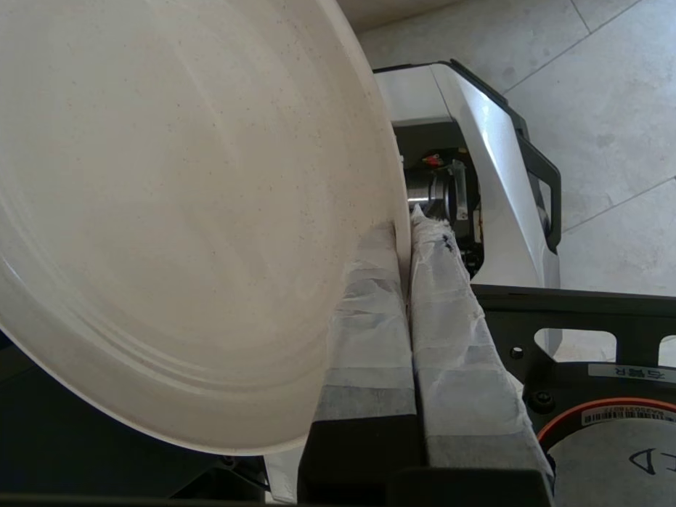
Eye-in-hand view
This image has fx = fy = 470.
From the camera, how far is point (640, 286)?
1.019 meters

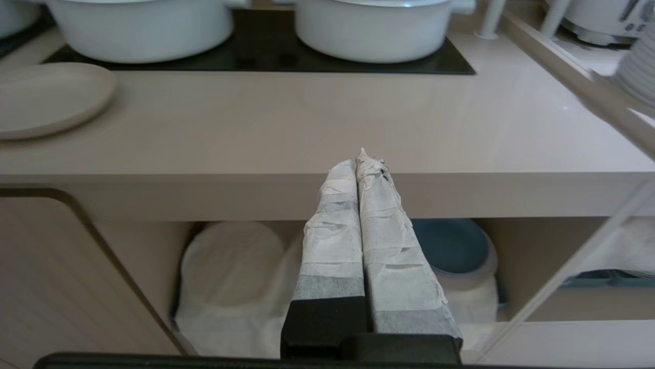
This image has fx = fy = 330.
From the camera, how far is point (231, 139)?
0.447 meters

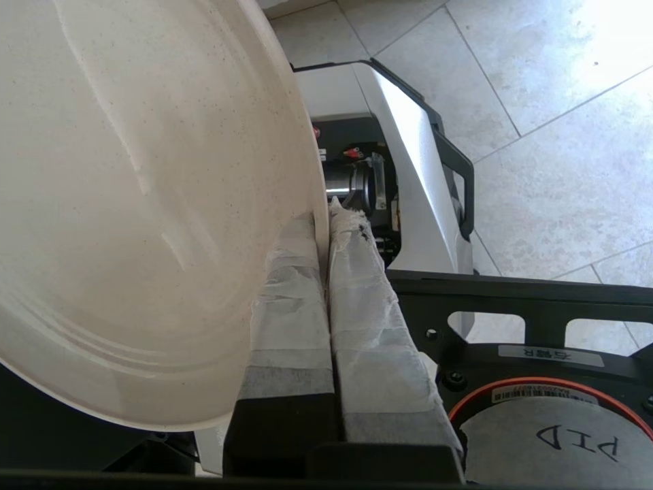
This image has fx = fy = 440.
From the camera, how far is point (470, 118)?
1.030 meters

